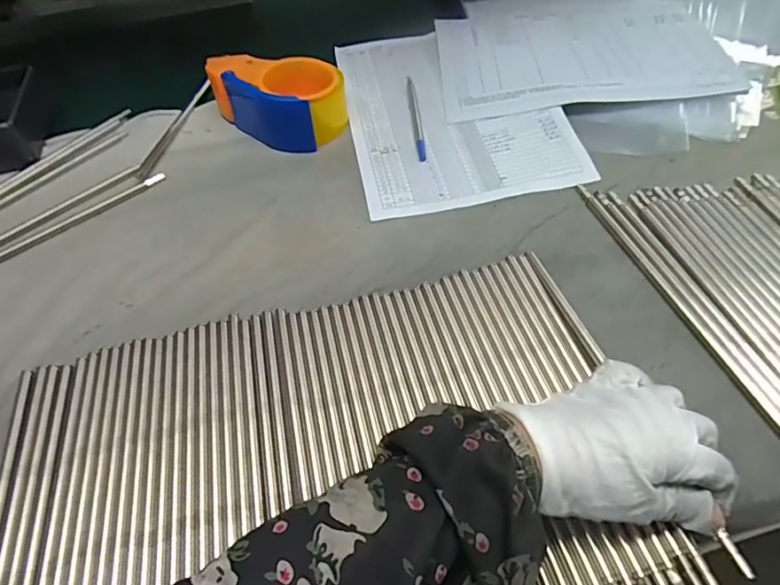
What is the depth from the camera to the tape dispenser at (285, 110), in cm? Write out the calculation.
Edge pixels: (216, 102), (346, 106)
Actual size parallel to the image plane: about 13.3 cm
Apparent size = sqrt((346 - 216)^2 + (106 - 102)^2) = 130 px
Focal length: about 490 px
Distance from the camera = focal length * actual size / apparent size = 490 * 13.3 / 130 = 50.1 cm
